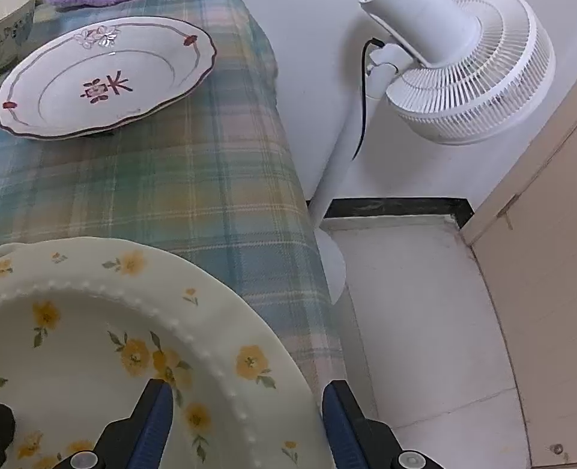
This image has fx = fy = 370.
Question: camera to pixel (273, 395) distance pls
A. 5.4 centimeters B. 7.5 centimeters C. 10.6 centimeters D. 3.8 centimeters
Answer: C.

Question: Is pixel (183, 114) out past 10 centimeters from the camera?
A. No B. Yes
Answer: B.

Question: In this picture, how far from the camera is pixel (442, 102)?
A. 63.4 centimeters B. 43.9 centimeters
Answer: B.

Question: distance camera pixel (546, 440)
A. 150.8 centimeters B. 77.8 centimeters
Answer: B.

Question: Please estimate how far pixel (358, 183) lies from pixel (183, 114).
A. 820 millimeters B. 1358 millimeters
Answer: A.

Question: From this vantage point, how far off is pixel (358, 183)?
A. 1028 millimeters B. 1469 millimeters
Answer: A.

